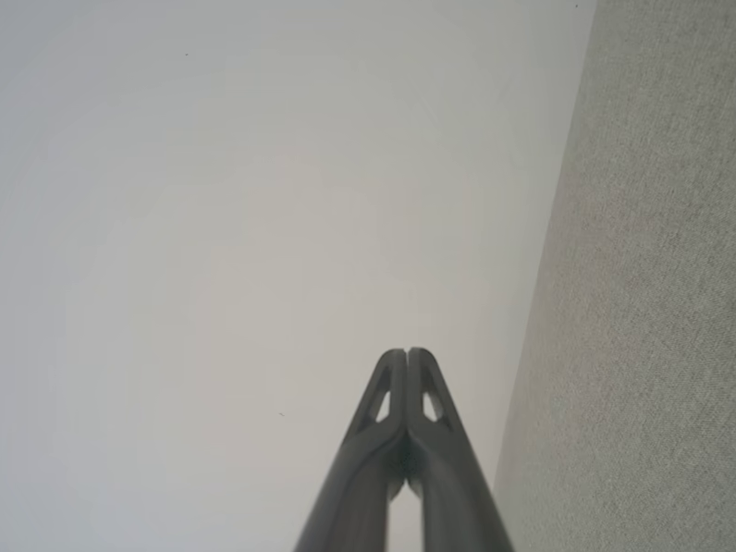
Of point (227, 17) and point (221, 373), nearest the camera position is point (227, 17).
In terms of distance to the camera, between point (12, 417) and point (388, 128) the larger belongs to point (12, 417).
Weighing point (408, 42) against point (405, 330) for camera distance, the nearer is point (408, 42).
